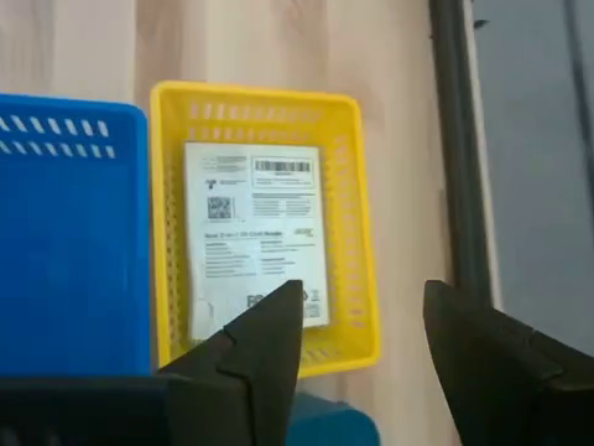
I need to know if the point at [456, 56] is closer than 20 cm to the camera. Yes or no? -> No.
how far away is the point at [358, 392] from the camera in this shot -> 27.1 cm.
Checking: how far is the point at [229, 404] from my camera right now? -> 5.0 cm.
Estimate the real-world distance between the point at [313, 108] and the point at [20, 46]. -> 17.1 cm.
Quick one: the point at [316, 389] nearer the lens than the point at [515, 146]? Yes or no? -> Yes.
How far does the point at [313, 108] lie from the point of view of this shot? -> 23.3 cm.
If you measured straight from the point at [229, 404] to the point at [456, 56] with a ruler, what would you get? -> 34.3 cm.
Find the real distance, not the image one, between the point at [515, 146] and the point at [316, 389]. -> 157.3 cm.
